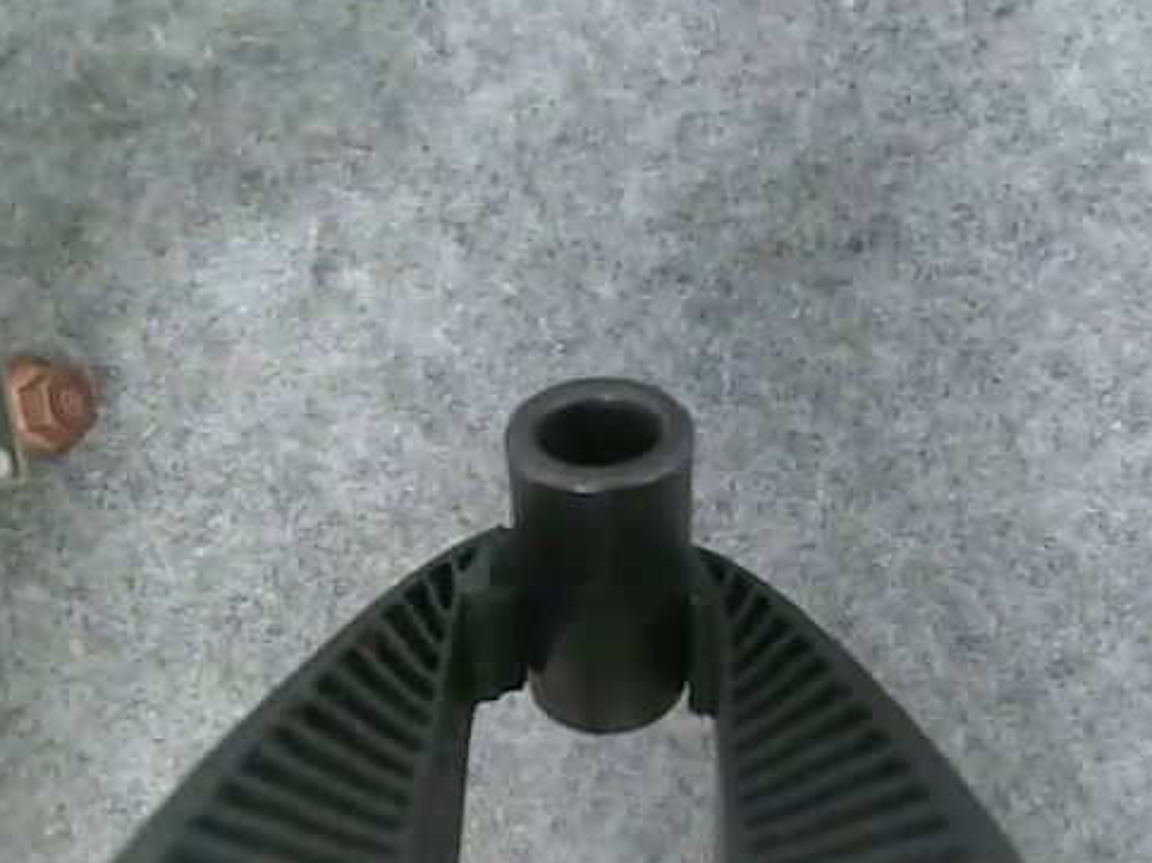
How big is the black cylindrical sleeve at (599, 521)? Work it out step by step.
Real size ≈ 4.2 cm
Endpoints: (599, 378), (599, 735)
Apparent size = 735 - 378 = 357 px
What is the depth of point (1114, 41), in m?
0.22
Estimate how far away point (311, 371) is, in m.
0.22
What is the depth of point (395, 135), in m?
0.23
